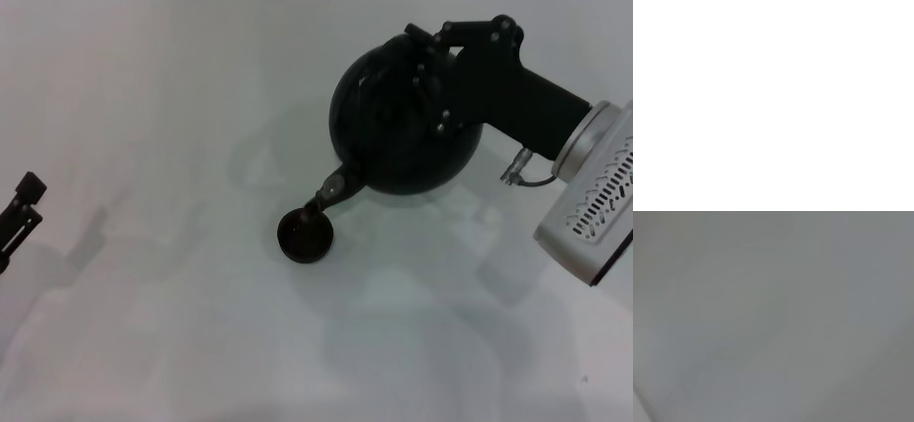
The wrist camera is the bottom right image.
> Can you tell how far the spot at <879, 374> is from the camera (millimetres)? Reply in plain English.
From where the picture was taken, the spot at <879, 374> is about 523mm away.
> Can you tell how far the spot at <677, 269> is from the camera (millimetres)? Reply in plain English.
From where the picture was taken, the spot at <677, 269> is about 769mm away.
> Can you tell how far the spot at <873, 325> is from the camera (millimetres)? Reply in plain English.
From where the picture was taken, the spot at <873, 325> is about 548mm away.
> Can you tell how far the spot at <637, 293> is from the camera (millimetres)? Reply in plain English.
From where the picture was taken, the spot at <637, 293> is about 801mm away.
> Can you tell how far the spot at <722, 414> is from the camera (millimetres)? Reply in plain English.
From where the picture was taken, the spot at <722, 414> is about 612mm away.
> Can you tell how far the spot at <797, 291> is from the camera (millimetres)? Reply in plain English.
From where the picture was taken, the spot at <797, 291> is about 623mm away.
